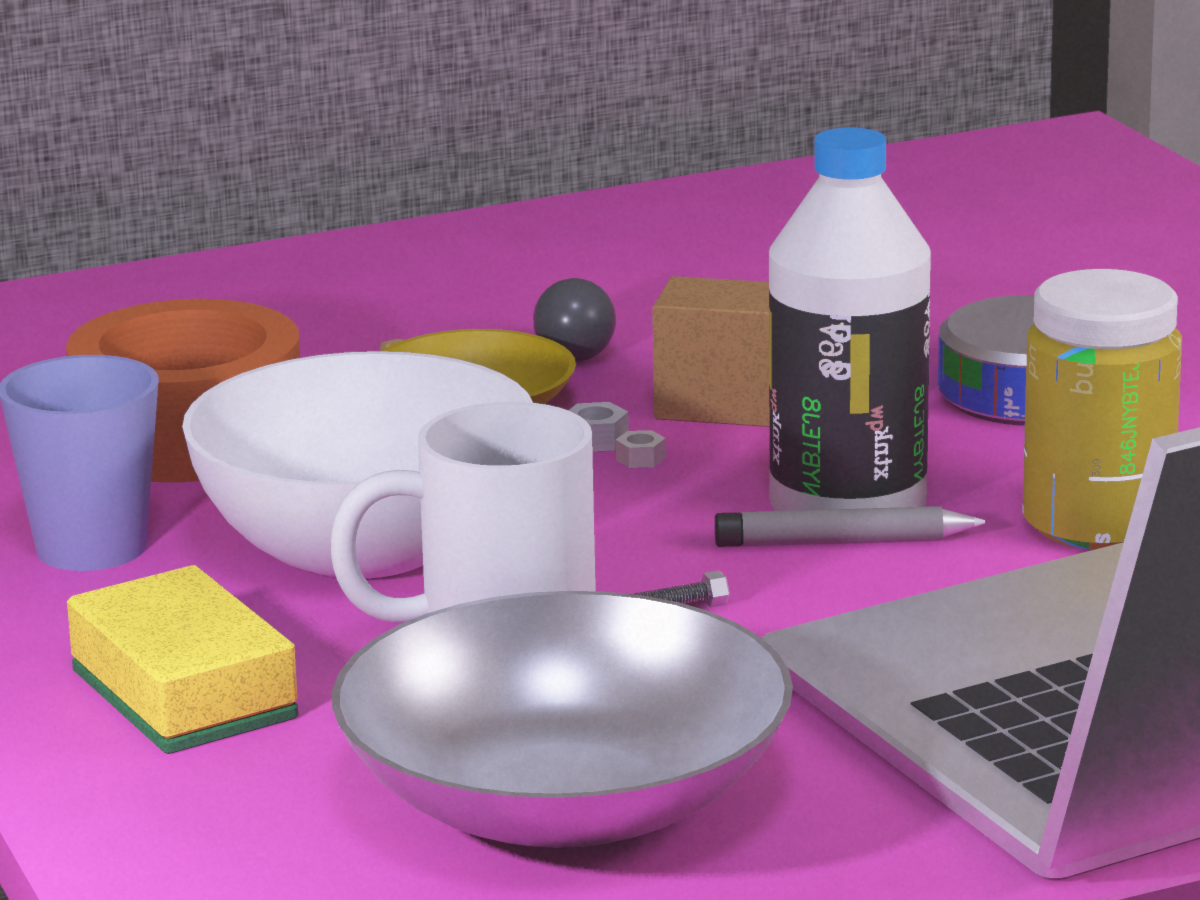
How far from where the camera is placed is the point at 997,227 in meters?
1.954

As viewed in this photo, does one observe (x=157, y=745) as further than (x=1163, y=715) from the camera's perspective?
Yes

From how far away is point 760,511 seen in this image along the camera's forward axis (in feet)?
5.319

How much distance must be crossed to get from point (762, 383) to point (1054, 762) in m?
0.370

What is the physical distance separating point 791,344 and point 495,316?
0.300 m

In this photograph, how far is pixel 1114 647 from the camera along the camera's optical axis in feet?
4.089

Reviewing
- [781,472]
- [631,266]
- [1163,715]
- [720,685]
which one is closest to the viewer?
[1163,715]

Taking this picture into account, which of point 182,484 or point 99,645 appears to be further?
point 182,484

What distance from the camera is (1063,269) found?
189.3 centimetres

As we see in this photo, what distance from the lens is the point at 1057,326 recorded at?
60.81 inches

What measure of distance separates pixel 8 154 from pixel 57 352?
194 millimetres

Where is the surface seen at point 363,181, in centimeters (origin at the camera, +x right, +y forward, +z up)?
(-13.0, 205.3, 14.8)

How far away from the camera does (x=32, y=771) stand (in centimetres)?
141.1

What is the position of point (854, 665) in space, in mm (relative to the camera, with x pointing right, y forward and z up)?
(99, 1453, -84)

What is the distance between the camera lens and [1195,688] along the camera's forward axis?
4.211 feet

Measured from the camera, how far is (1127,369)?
153.9cm

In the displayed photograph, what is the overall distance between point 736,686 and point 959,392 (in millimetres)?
349
